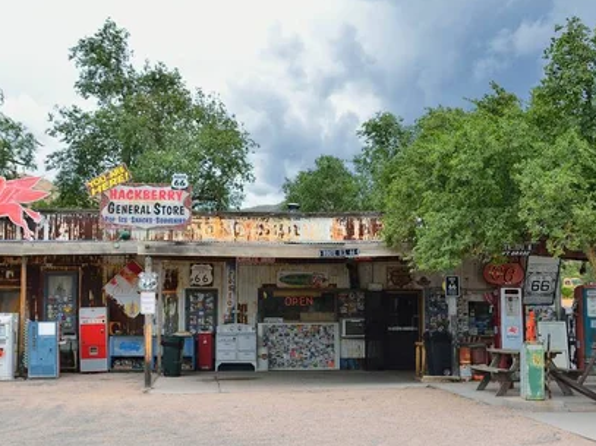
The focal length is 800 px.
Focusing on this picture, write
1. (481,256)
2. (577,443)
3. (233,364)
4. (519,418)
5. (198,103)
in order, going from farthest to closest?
(198,103) > (233,364) > (481,256) > (519,418) > (577,443)

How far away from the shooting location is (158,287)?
17.7 m

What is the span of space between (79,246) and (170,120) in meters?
19.3

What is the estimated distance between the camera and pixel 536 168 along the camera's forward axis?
41.6 ft

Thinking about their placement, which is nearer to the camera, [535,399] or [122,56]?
[535,399]

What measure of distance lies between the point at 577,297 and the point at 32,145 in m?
20.8

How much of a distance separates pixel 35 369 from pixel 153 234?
414 cm

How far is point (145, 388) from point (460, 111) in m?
13.0

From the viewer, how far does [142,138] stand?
112 ft

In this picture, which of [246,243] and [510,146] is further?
[246,243]

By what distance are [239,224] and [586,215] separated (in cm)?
954

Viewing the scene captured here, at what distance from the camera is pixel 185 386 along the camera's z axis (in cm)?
1641

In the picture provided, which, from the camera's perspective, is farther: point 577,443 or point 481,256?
point 481,256

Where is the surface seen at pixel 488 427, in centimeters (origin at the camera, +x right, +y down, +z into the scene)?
(266, 287, 1125)

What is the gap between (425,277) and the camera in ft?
66.5

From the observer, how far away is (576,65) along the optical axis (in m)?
13.8

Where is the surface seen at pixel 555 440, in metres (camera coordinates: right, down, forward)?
(3.27, 2.77, 10.26)

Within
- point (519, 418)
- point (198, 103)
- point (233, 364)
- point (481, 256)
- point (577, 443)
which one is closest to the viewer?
point (577, 443)

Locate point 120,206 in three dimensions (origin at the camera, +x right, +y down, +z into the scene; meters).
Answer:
(-3.83, -0.35, 17.06)

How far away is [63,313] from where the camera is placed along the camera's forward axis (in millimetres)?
19882

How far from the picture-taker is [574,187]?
12643mm

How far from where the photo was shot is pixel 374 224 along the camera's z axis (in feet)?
65.3

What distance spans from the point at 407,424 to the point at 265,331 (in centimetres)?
913
